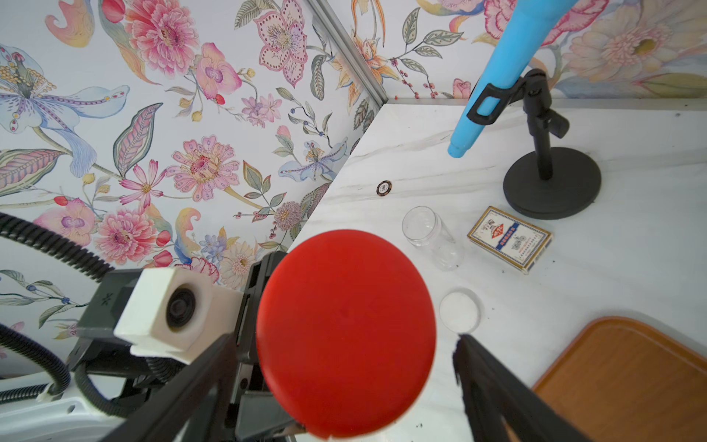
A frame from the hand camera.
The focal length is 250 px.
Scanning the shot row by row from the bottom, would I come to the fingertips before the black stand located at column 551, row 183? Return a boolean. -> true
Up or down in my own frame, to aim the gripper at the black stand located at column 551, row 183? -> down
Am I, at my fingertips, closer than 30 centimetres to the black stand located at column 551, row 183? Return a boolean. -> false
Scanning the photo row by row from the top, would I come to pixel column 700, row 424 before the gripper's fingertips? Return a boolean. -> false
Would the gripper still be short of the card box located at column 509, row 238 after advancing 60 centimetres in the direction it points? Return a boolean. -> false
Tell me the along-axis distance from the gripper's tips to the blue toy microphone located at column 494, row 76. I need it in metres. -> 0.220
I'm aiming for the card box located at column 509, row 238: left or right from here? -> right
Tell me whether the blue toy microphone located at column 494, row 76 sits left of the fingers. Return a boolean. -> false
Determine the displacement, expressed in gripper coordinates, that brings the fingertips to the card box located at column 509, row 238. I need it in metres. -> right 0.236; down 0.105; forward 0.245
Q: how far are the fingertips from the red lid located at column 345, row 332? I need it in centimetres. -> 1.7
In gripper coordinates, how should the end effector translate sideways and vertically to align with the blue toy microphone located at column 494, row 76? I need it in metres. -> right 0.149; up 0.091
